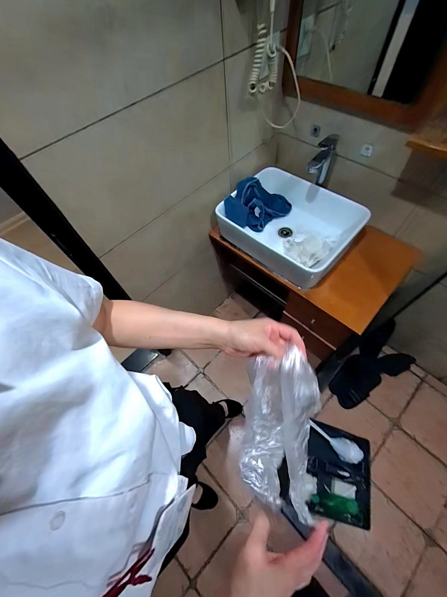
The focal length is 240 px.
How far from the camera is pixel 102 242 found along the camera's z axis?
69.3cm

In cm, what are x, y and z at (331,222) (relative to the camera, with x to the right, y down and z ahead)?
(40.4, -28.4, 91.7)

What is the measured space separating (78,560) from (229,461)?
1.15 m

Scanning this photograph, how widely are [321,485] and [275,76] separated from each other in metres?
1.48

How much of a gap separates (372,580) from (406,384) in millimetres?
788

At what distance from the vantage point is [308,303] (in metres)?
0.86

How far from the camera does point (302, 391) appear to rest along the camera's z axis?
341mm

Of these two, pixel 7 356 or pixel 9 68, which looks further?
pixel 9 68

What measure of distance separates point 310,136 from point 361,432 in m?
1.28

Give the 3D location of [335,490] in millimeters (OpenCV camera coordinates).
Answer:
(474, 812, 1034)

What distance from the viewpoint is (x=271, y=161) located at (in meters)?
1.00

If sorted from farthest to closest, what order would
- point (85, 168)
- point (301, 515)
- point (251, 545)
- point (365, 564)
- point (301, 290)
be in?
point (365, 564)
point (301, 290)
point (85, 168)
point (301, 515)
point (251, 545)

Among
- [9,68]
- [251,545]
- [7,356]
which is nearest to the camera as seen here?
[7,356]

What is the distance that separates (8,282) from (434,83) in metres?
0.91

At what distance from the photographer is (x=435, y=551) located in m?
0.95

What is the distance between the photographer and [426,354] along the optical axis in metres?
1.17

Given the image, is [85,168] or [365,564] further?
[365,564]

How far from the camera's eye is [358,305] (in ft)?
2.67

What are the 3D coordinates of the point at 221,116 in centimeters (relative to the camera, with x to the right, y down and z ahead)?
(-0.5, -57.8, 77.8)

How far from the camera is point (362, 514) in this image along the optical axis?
978 millimetres

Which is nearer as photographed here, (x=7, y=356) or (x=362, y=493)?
(x=7, y=356)

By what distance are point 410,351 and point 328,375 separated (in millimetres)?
408

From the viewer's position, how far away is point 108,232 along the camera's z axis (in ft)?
2.28
